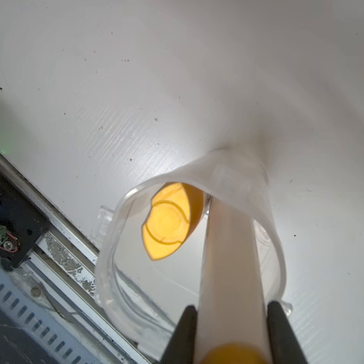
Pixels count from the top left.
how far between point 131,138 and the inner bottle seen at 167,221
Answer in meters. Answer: 0.135 meters
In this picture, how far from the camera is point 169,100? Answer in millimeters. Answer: 235 millimeters
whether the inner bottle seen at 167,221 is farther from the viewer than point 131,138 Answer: Nope
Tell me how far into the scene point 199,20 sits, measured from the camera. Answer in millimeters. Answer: 215 millimeters
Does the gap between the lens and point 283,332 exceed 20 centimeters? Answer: Nope
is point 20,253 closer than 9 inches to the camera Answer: Nope
